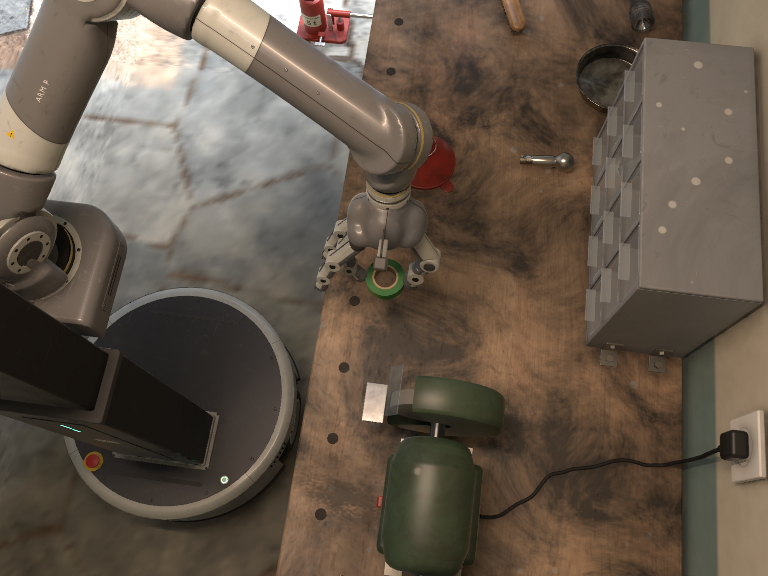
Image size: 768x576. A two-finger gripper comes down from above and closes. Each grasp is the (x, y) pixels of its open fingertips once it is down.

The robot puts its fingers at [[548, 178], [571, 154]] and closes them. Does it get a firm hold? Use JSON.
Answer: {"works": true}

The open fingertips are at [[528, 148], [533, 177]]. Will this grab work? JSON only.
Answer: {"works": true}

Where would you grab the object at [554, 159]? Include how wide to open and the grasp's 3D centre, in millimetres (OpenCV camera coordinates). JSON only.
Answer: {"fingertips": [[548, 152], [549, 176]], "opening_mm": 49, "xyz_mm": [305, -228, 1342]}

